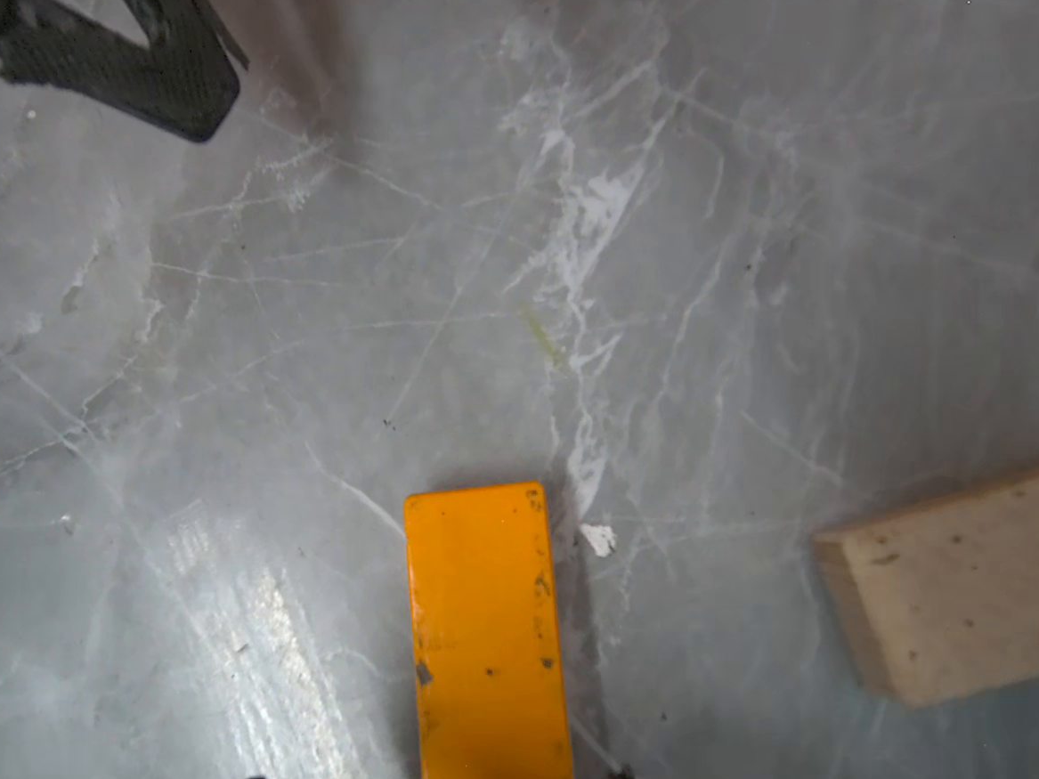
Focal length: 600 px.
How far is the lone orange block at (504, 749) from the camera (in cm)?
11.2
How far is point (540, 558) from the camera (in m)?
0.12
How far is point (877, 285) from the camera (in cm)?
12.5
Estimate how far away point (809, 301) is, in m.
0.13
